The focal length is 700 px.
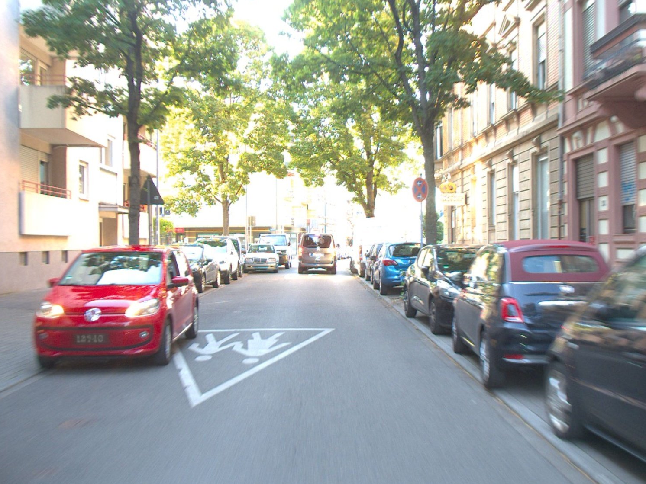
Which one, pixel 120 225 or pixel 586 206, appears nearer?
pixel 586 206

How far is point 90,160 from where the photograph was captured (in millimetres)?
25584

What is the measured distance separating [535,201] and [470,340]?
1350cm

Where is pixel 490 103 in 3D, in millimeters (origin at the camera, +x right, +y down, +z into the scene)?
(6510, -5123, 26963)

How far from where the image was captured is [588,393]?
4950mm

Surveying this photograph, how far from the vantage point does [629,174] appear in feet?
50.4

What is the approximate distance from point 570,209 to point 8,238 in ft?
48.9

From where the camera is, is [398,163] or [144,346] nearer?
[144,346]

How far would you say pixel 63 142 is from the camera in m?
22.3

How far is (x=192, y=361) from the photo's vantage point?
30.1ft

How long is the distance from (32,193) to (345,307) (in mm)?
11114

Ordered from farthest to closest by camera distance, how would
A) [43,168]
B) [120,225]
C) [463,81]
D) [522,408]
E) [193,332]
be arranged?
1. [120,225]
2. [43,168]
3. [463,81]
4. [193,332]
5. [522,408]

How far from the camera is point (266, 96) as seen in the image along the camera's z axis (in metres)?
34.5

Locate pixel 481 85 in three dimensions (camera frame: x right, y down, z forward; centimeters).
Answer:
(339, -319, 1487)

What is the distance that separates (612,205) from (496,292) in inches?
387

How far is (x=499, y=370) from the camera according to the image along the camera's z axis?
7.02 m

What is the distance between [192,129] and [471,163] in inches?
693

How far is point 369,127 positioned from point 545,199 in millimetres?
12640

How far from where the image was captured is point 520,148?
22.7m

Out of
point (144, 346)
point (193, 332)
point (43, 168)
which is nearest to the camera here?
point (144, 346)

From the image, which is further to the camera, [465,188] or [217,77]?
[465,188]

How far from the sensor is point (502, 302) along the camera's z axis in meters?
7.16

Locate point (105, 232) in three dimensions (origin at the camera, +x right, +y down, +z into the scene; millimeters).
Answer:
(-9022, -366, 29155)
